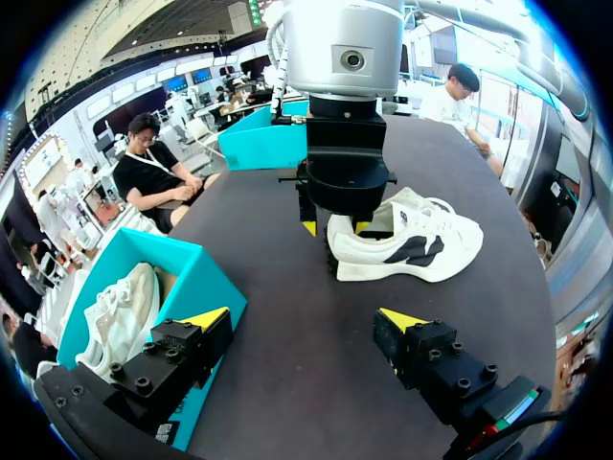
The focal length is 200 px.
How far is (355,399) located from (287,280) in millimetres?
216

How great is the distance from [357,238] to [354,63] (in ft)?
0.684

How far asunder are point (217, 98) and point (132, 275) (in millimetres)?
5149

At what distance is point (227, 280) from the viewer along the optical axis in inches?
10.35

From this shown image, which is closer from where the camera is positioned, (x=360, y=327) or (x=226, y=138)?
(x=360, y=327)

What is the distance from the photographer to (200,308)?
0.210 metres

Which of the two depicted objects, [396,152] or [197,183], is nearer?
[396,152]

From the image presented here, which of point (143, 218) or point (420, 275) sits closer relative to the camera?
point (420, 275)

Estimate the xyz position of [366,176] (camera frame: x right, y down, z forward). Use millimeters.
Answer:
(47, -44, 146)

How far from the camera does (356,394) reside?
0.193 meters

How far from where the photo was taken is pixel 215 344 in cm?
8.0

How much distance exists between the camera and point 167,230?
100.3 centimetres

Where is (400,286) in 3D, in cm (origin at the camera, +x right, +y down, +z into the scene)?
(15.1, 8.1, 28.7)

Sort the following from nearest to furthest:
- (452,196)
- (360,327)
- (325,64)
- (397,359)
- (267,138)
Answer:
1. (397,359)
2. (325,64)
3. (360,327)
4. (452,196)
5. (267,138)

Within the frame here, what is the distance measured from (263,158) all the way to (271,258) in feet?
1.170

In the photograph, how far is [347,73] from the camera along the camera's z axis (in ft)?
0.332

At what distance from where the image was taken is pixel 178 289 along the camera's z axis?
179 millimetres

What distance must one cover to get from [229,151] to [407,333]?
673mm

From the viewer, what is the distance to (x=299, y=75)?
0.114m

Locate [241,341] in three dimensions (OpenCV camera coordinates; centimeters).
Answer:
(-9.5, 16.2, 26.6)

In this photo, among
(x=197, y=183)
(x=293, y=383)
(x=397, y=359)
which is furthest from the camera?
(x=197, y=183)

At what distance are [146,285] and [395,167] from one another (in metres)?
0.667

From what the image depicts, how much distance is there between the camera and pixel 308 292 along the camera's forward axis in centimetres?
30.9
